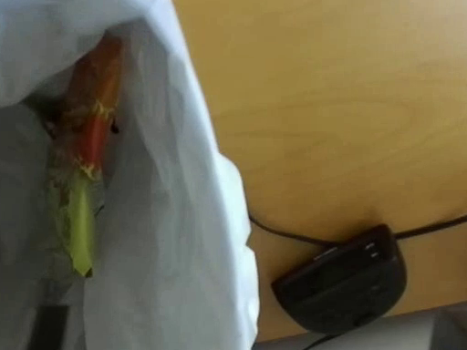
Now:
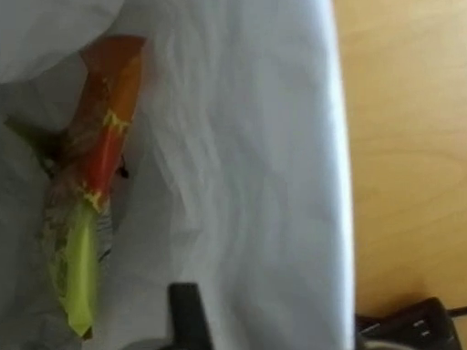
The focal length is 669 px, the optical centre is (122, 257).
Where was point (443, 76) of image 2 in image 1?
[388, 34]
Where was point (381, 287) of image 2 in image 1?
[339, 216]
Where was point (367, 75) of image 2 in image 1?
[322, 36]
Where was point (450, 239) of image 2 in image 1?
[397, 173]
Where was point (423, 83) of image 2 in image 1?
[371, 41]
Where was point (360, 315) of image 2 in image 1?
[322, 240]
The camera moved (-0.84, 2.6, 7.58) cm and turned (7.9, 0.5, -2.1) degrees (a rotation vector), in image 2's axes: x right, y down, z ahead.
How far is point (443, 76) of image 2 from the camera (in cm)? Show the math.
Same point in image 1: (388, 34)
Lens distortion: small
With the camera's turn undone = (388, 34) rotated by (-7.9, -0.5, 2.1) degrees = (378, 142)
Shift in y = 142 − 76 = 66 px
Pixels from centre = 142 − 257 = -115 px
Depth = (focal length × move down − pixels from centre × move ahead) / shift = (669 × 2.6 − (-115) × 7.58) / 66 = (1739.4 − (-871.7)) / 66 = 2611.1 / 66 = 39.6 cm
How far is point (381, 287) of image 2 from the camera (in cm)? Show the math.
Same point in image 1: (339, 216)
Lens distortion: small
With the camera's turn undone = (339, 216) rotated by (-7.9, -0.5, 2.1) degrees = (333, 316)
Shift in x = 333 − 381 = -48 px
Pixels from centre = 333 − 122 = 211 px
Depth = (focal length × move right − pixels from centre × move ahead) / shift = (669 × (-0.84) − 211 × 7.58) / (-48) = (-561.96 − 1599.38) / (-48) = -2161.34 / (-48) = 45.0 cm
